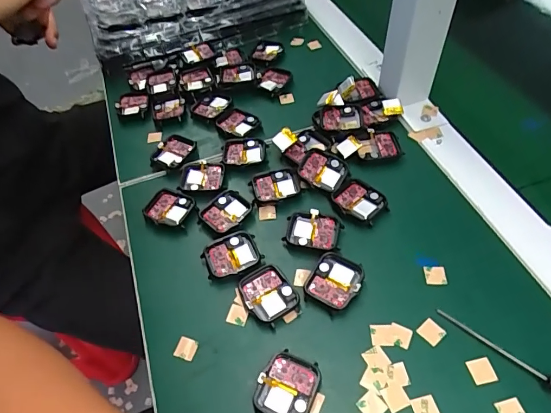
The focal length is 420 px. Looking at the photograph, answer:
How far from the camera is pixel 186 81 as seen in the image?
1.604ft

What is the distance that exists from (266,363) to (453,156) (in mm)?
269

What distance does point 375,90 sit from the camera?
0.48m

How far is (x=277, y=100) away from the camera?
0.49 meters

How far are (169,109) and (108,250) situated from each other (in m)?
0.28

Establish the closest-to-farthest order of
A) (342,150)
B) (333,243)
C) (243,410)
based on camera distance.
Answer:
(243,410) → (333,243) → (342,150)

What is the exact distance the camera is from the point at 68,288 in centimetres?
55.3

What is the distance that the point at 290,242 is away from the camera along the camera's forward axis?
36.1 cm

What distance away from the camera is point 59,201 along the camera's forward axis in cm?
62.9

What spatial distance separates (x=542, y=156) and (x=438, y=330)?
0.64 meters

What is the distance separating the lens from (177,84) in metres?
0.48

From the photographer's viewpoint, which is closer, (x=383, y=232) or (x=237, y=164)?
(x=383, y=232)

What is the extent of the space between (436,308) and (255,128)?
248mm

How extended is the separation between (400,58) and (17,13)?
0.39m

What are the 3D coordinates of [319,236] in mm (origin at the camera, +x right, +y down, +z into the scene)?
(37, 25, 360)

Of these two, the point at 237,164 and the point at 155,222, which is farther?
the point at 237,164

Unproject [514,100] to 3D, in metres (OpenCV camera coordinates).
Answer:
(0.428, -0.190, 0.781)

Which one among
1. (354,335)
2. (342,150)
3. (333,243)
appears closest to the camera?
(354,335)

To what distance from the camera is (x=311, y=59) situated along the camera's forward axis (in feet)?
1.75

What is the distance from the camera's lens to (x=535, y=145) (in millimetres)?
803

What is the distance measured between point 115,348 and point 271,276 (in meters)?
0.38

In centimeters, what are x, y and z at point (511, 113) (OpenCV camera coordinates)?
(42.4, -16.9, 78.4)

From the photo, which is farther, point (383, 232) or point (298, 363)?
point (383, 232)
